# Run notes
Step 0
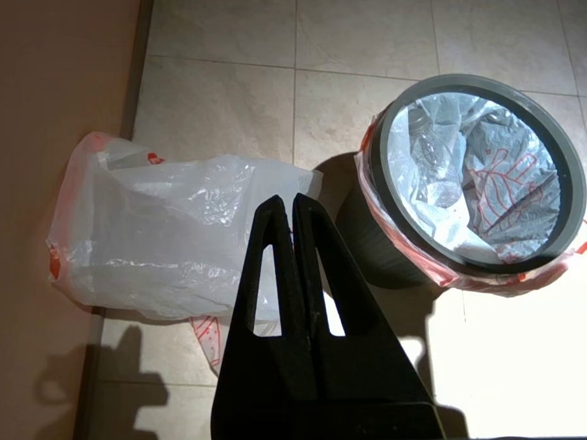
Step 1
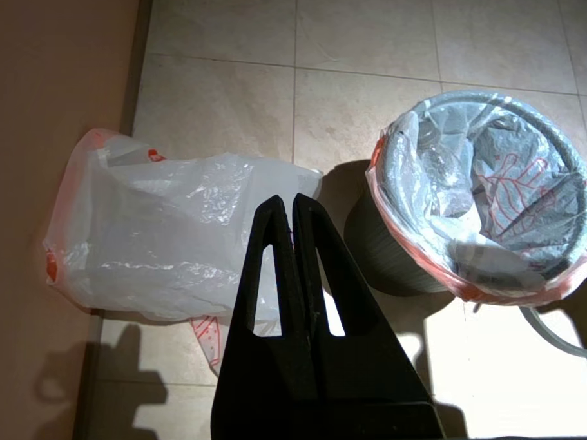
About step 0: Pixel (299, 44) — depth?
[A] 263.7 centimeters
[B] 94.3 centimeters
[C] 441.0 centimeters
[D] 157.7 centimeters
[B]
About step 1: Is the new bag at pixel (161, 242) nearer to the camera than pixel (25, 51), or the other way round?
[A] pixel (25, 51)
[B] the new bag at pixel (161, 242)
[A]
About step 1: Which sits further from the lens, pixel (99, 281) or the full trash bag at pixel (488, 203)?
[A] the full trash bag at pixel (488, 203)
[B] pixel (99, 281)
[A]
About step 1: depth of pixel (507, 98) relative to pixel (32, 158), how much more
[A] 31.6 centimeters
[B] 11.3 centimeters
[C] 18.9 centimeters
[C]
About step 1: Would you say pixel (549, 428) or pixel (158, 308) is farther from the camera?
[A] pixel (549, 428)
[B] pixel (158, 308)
[A]
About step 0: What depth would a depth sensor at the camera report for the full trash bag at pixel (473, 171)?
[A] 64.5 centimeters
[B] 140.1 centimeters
[A]
